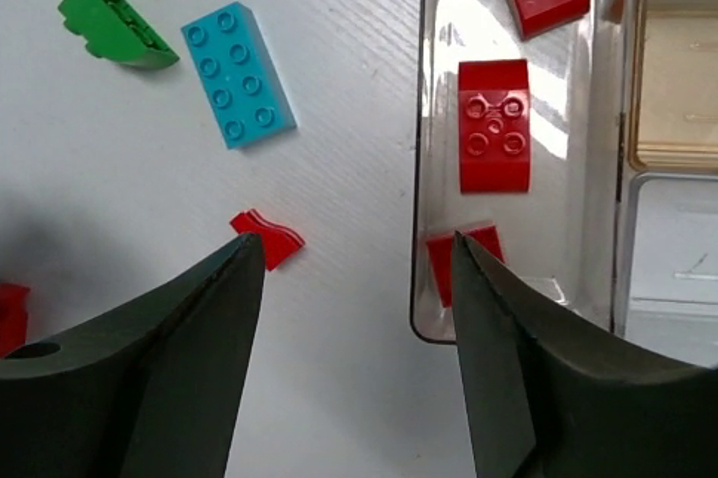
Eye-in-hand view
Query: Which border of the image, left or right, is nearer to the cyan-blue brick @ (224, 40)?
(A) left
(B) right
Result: A
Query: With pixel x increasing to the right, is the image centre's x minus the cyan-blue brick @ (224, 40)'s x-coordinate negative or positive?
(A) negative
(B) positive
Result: B
